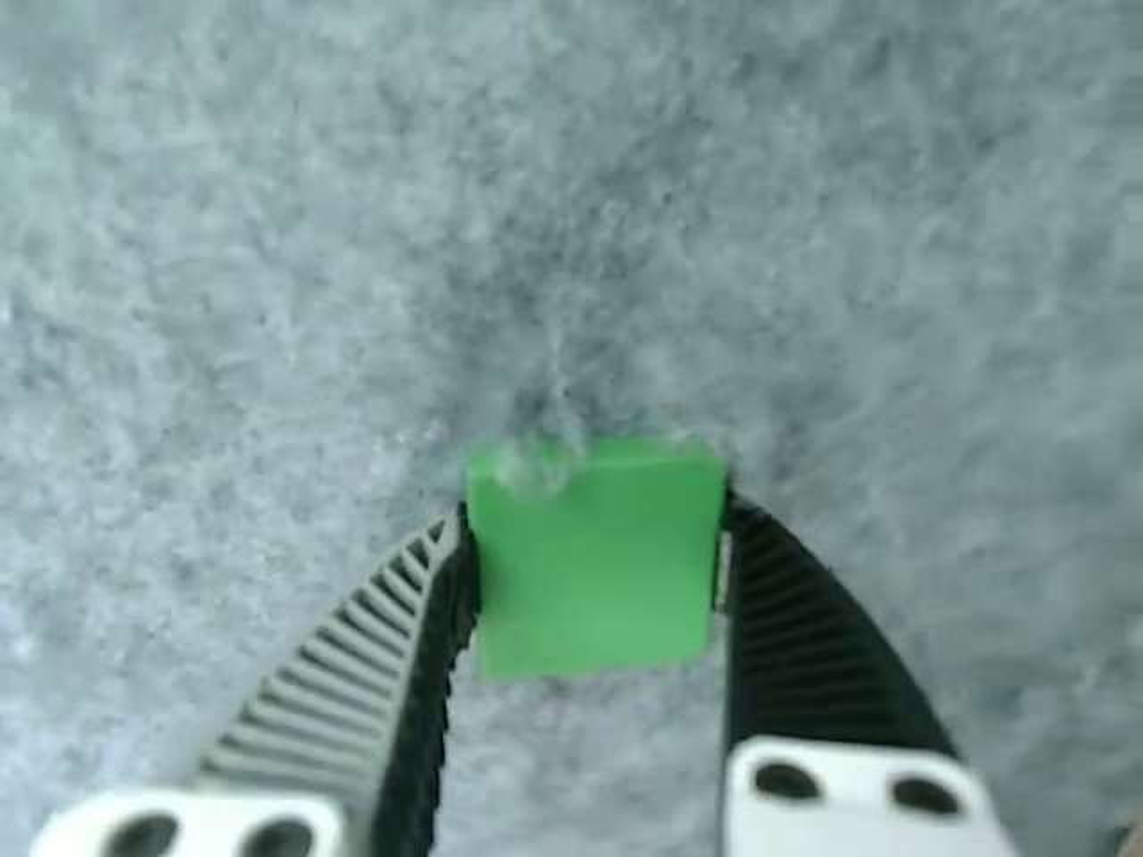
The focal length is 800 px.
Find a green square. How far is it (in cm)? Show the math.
Pixel: (597, 566)
Edges: (481, 563), (717, 548)
Span in pixels = √((717 − 481)² + (563 − 548)²) = 236 px
Physical span ≈ 3.4 cm
Depth = focal length × physical span ÷ span in pixels = 800 × 3.4 ÷ 236 = 11.5 cm
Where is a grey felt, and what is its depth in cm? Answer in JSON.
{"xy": [324, 245], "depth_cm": 10.2}
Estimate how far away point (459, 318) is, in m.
0.106
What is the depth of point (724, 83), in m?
0.095
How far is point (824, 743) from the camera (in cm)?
8.0
